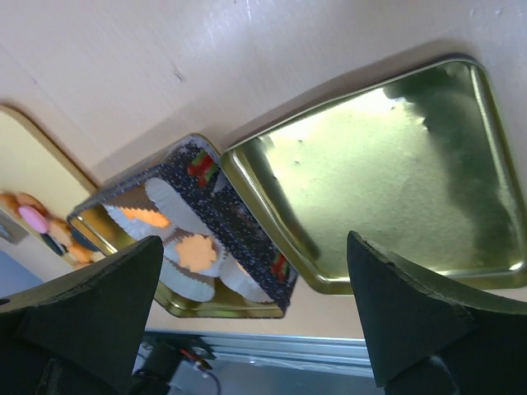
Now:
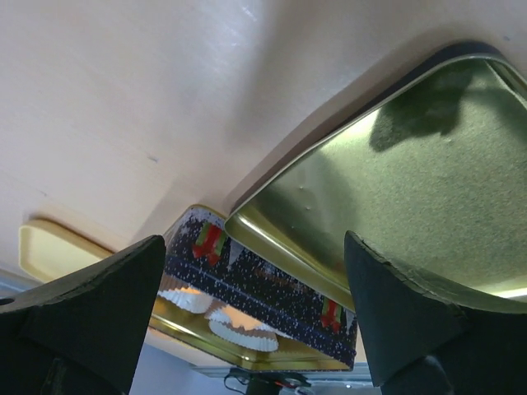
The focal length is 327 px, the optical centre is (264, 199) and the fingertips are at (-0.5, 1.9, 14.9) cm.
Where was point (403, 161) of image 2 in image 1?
[386, 136]
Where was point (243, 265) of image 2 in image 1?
[223, 197]
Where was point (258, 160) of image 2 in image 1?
[276, 104]
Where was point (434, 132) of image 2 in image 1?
[418, 116]
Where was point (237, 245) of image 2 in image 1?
[223, 179]
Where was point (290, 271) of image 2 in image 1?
[258, 218]
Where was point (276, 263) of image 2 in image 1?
[249, 207]
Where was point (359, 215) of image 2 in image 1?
[336, 178]
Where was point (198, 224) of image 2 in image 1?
[197, 149]
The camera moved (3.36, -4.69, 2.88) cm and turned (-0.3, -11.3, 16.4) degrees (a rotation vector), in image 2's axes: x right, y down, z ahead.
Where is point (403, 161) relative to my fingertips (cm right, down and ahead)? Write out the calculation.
Match in image 1: (386, 136)
Lens distortion: small
With the camera's turn undone = (386, 136) rotated by (0.3, 11.3, -16.4) degrees = (439, 84)
Parallax in y = 84 - 161 = -77 px
Pixels from centre = 84 - 199 = -115 px
Depth = (focal length * move down - pixels from centre * move ahead) / parallax = (327 * (-4.69) - (-115) * 2.88) / (-77) = (-1533.63 - (-331.2)) / (-77) = -1202.43 / (-77) = 15.6 cm
Right of the camera = (x - centre x) * depth / focal length = (403 - 264) * 15.6 / 327 = 6.6 cm
Down from the camera = (y - centre y) * depth / focal length = (161 - 199) * 15.6 / 327 = -1.8 cm
Offset = (right, down, depth) - fingertips = (6.6, -1.8, 15.6) - (-0.5, 1.9, 14.9) = (7.1, -3.7, 0.7) cm
Between the fingers? no
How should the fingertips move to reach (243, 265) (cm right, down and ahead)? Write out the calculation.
Match in image 1: (223, 197)
Lens distortion: small
With the camera's turn undone = (223, 197) rotated by (0.3, 11.3, -16.4) degrees = (288, 198)
Parallax in y = 198 - 265 = -67 px
Pixels from centre = 198 - 199 = -1 px
Depth = (focal length * move down - pixels from centre * move ahead) / parallax = (327 * (-4.69) - (-1) * 2.88) / (-67) = (-1533.63 - (-2.88)) / (-67) = -1530.75 / (-67) = 22.8 cm
Right of the camera = (x - centre x) * depth / focal length = (243 - 264) * 22.8 / 327 = -1.5 cm
Down from the camera = (y - centre y) * depth / focal length = (265 - 199) * 22.8 / 327 = 4.6 cm
Offset = (right, down, depth) - fingertips = (-1.5, 4.6, 22.8) - (-0.5, 1.9, 14.9) = (-1.0, 2.7, 7.9) cm
Between the fingers? no
